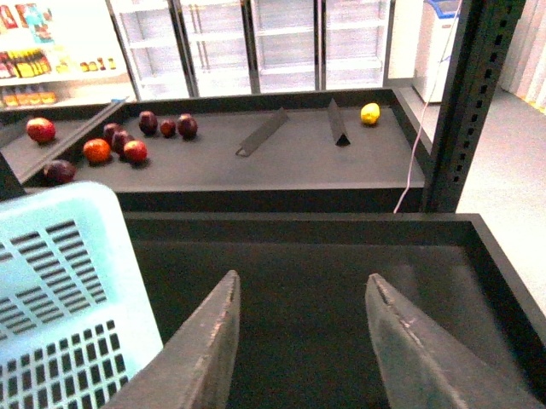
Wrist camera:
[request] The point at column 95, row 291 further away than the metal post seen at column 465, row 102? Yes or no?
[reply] no
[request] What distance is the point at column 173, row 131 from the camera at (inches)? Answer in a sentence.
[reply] The estimated depth of the point at column 173, row 131 from the camera is 51.8 inches.
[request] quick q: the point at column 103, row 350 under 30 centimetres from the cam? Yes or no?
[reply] no
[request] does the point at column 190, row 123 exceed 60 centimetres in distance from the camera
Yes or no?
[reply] yes
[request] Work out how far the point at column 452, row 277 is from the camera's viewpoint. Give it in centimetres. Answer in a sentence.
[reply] The point at column 452, row 277 sits 65.9 centimetres from the camera.
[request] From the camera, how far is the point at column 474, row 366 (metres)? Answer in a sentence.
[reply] Seen from the camera, the point at column 474, row 366 lies at a depth of 0.064 metres.
